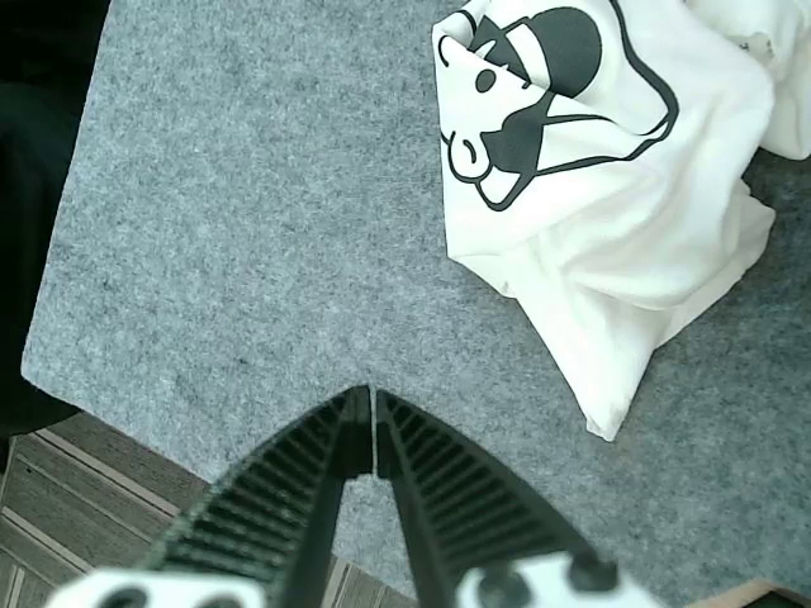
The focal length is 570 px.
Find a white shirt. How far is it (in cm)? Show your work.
Pixel: (596, 190)
Endpoints: (445, 220), (773, 220)
Size in the image = 773 − 445 = 328 px
Real size ≈ 13.3 cm
Distance = focal length × real size ÷ size in the image = 570 × 13.3 ÷ 328 = 23.1 cm
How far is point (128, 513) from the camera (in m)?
1.263
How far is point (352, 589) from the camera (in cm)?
105.8
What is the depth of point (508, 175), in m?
0.230
